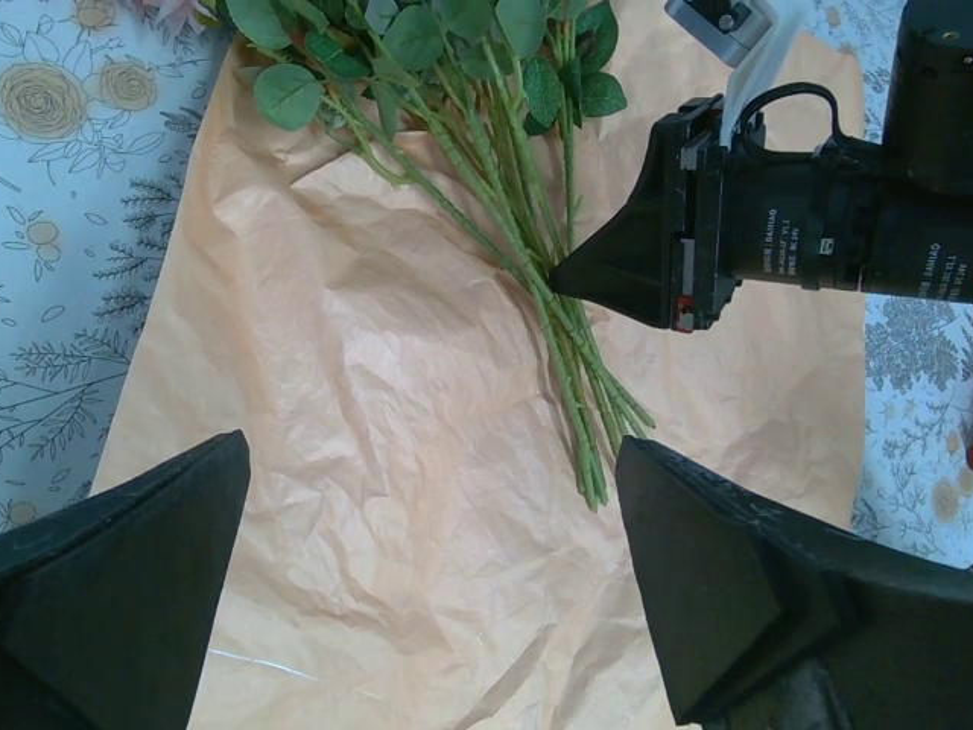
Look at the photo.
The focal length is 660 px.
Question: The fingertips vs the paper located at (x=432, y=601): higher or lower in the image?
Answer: higher

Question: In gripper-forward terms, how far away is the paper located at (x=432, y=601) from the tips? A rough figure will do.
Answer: 5 cm

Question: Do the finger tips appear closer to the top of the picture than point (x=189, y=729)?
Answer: yes

